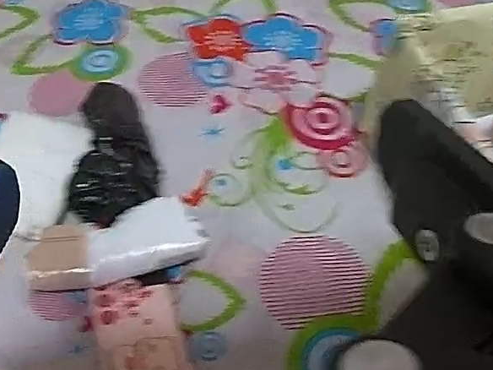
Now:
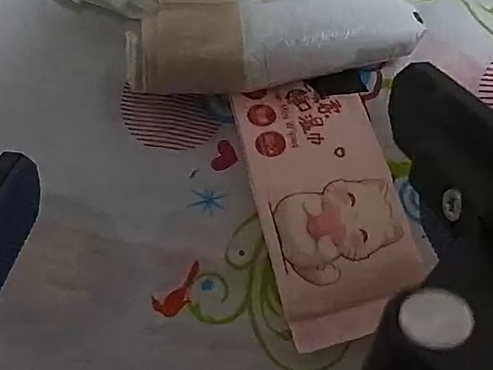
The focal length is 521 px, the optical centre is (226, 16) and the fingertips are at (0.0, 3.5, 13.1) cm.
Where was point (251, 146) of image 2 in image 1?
[97, 318]
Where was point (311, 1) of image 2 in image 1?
[132, 229]
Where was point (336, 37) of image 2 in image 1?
[145, 253]
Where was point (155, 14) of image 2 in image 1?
[40, 244]
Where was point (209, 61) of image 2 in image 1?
[68, 272]
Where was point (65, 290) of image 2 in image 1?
out of view
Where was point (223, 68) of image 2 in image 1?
[76, 275]
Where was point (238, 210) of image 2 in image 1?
[93, 354]
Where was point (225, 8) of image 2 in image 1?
[78, 238]
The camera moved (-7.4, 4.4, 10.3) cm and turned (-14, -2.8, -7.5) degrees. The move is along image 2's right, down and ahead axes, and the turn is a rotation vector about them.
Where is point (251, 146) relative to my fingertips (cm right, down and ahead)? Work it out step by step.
Match in image 1: (97, 318)
Lens distortion: too large to triangulate
Estimated depth ≈ 14.6 cm
Right of the camera = (x - centre x) · depth / focal length = (251 - 226) · 14.6 / 521 = 0.7 cm
Down from the camera = (y - centre y) · depth / focal length = (146 - 16) · 14.6 / 521 = 3.6 cm
From the fingertips = (right, down, depth) - fingertips = (0.7, 3.6, 14.6) - (0.0, 3.5, 13.1) = (0.7, 0.1, 1.5) cm
Between the fingers? maybe
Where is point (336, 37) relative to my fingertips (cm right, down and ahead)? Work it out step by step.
Match in image 1: (145, 253)
Lens distortion: too large to triangulate
Estimated depth ≈ 15.7 cm
Right of the camera = (x - centre x) · depth / focal length = (336 - 226) · 15.7 / 521 = 3.3 cm
Down from the camera = (y - centre y) · depth / focal length = (37 - 16) · 15.7 / 521 = 0.6 cm
From the fingertips = (right, down, depth) - fingertips = (3.3, 0.6, 15.7) - (0.0, 3.5, 13.1) = (3.3, -2.9, 2.6) cm
Between the fingers? no
